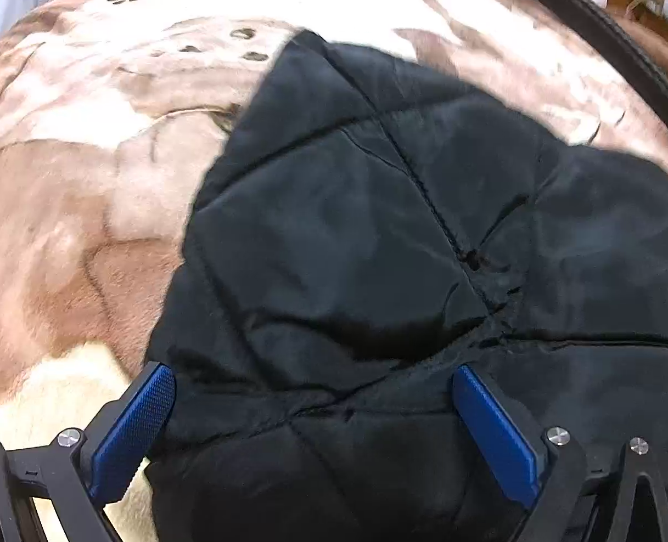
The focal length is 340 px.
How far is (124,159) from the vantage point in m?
0.221

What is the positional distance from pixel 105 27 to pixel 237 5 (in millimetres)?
229

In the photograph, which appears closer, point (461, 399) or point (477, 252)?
point (461, 399)

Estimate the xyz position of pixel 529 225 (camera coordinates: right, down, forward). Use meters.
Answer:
(0.087, -0.020, 0.131)

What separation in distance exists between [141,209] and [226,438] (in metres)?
0.173

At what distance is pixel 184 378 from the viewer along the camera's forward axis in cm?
11.2

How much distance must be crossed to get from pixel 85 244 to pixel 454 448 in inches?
9.54

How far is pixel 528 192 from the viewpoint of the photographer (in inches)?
5.26

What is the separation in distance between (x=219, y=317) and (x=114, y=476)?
0.068 m

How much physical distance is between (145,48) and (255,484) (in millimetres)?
454

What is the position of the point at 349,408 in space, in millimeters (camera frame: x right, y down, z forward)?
(6, 48, 111)

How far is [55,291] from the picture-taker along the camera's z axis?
167 millimetres

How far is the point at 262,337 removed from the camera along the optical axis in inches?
4.54

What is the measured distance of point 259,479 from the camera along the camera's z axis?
95 mm

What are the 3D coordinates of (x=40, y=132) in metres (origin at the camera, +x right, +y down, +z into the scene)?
(-0.279, -0.133, 0.210)

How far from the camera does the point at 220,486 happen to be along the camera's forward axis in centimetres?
9.3

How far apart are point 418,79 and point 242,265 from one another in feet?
0.385

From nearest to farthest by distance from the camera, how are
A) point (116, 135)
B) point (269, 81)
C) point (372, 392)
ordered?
point (372, 392) → point (269, 81) → point (116, 135)

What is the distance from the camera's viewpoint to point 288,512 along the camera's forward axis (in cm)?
8.8

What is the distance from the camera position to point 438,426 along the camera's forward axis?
0.105 metres

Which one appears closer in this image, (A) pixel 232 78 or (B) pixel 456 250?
(B) pixel 456 250

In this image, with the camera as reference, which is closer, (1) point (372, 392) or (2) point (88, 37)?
(1) point (372, 392)

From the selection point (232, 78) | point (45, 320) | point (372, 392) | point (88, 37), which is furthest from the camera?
point (88, 37)
